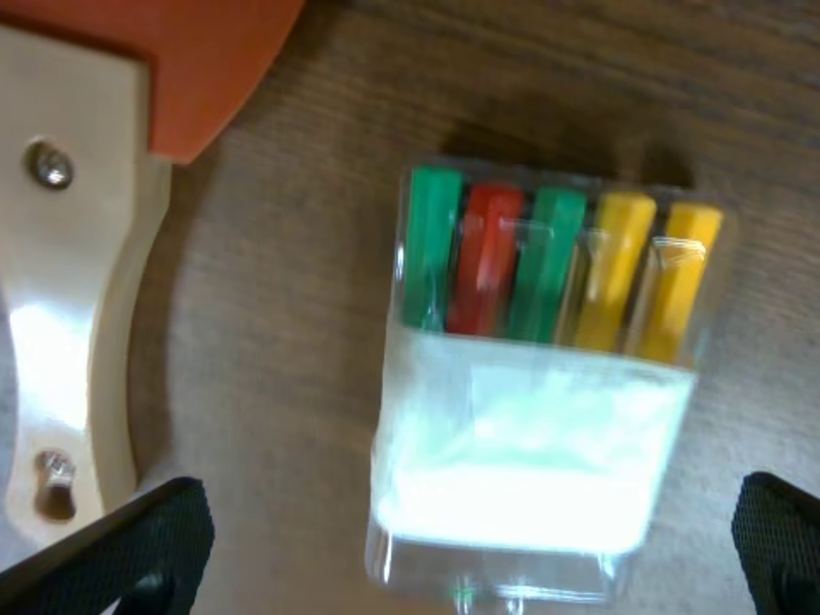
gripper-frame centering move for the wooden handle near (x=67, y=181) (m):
0.083 left / 0.046 up
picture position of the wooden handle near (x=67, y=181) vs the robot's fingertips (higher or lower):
higher
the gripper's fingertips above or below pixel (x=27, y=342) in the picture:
below
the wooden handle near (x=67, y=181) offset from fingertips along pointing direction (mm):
41
